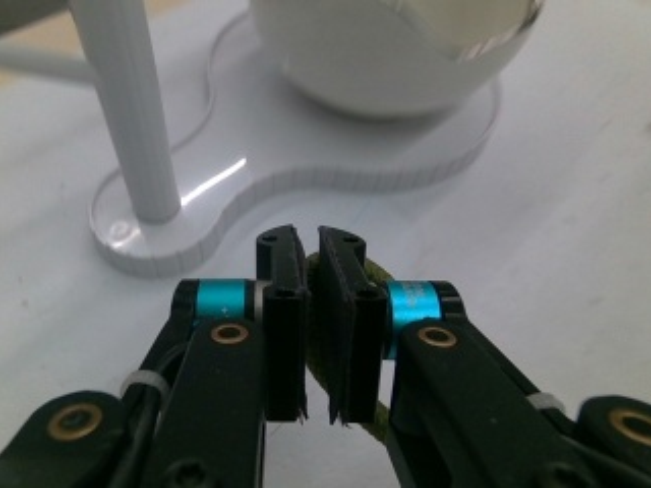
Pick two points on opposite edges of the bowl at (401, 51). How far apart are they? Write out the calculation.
True size ≈ 10.1 cm
Opposite edges: (279, 58), (511, 58)
Size in the image = 511 - 279 = 232 px
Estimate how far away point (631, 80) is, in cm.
28.6
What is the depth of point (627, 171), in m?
0.238
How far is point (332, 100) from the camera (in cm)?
20.7
